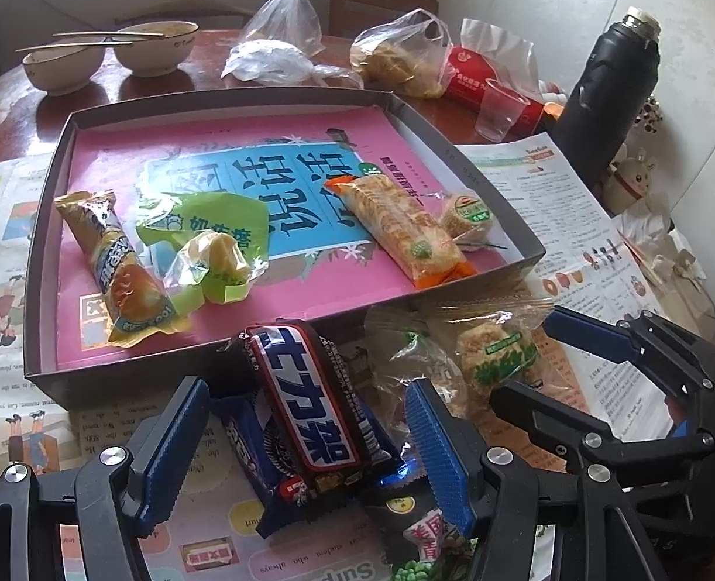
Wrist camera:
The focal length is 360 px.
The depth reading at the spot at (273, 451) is 12.4cm.
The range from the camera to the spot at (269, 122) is 28.2cm.
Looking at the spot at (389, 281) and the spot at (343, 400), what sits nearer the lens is the spot at (343, 400).
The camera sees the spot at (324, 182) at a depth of 22.8cm.
